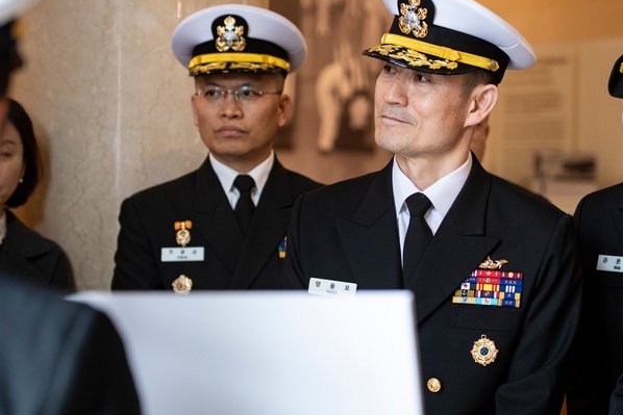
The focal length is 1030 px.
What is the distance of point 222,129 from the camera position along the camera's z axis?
3531mm

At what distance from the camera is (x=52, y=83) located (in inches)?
150

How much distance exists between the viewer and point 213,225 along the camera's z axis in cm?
350

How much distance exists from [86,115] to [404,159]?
148cm

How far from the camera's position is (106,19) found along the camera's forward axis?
12.2 feet

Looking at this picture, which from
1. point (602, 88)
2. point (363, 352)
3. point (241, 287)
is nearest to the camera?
point (363, 352)

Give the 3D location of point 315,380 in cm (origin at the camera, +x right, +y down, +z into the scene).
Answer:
(0, 20, 118)

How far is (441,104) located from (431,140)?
0.10 metres

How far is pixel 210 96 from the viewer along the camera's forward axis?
360 centimetres

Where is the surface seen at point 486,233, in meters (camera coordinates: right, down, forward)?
(0.45, 0.07, 2.62)

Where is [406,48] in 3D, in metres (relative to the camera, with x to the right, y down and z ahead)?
(0.25, -0.42, 2.74)

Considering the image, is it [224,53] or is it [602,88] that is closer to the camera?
[224,53]

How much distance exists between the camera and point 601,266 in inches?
115

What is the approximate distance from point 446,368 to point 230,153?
1326mm

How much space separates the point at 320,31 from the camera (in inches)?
288

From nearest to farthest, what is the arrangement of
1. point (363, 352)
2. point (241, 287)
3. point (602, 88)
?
point (363, 352)
point (241, 287)
point (602, 88)

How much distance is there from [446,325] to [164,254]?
1.26m

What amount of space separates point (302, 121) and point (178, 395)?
6.25m

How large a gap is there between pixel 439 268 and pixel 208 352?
1.44 meters

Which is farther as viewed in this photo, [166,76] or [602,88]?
[602,88]

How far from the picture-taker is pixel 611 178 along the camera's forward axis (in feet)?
21.1

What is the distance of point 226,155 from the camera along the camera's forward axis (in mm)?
3549

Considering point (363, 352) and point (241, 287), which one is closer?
point (363, 352)
